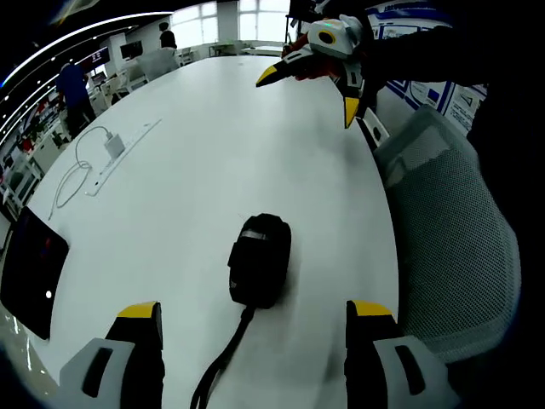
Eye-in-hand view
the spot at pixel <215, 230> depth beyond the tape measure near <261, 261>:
10.4 cm.
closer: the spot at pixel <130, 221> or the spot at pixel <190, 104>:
The spot at pixel <130, 221>.
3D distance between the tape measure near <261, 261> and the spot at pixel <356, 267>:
15.5 cm.
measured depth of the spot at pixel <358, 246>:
22.7 cm.
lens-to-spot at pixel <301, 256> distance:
22.0 cm.
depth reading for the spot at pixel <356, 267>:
21.2 cm.
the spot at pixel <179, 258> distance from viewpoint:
21.1 cm.
